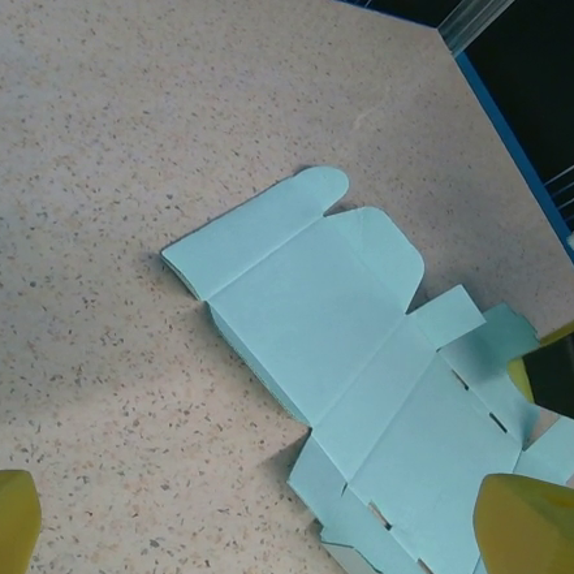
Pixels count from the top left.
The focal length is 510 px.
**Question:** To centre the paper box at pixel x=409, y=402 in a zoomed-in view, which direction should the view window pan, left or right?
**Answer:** Right

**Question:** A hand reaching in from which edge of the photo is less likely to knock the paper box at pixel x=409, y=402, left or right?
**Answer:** Left

